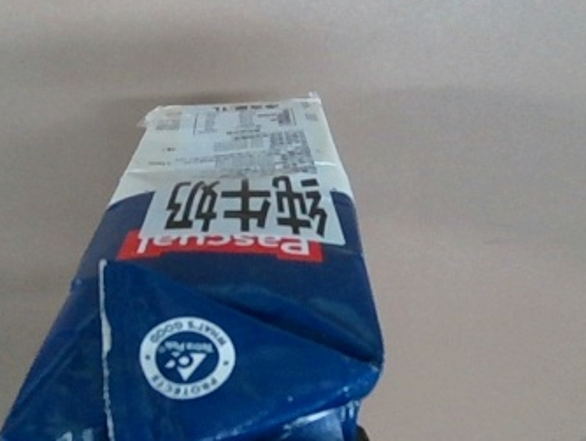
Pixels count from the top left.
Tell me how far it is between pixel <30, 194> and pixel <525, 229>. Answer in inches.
Roughly 12.2 inches
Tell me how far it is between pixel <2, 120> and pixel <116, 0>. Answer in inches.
Roughly 4.1 inches
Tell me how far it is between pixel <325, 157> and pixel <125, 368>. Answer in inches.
Roughly 4.9 inches
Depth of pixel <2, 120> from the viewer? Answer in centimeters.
Roughly 40.9 centimeters
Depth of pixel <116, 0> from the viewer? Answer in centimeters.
Roughly 38.6 centimeters
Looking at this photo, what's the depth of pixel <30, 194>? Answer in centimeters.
Roughly 42.3 centimeters
